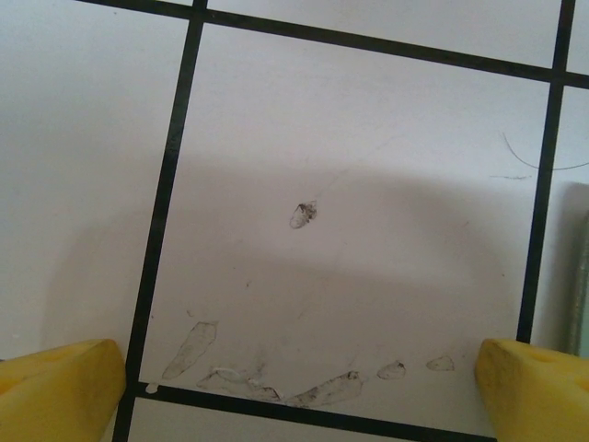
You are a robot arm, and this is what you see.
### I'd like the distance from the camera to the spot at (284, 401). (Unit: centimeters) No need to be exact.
About 9 centimeters.

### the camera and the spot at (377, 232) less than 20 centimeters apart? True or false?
True.

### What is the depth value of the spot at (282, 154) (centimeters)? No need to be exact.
About 10 centimeters.

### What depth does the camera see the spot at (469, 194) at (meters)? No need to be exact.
About 0.10 meters.

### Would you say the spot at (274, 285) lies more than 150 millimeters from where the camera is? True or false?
False.

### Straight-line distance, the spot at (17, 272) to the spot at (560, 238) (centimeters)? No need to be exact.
About 14 centimeters.

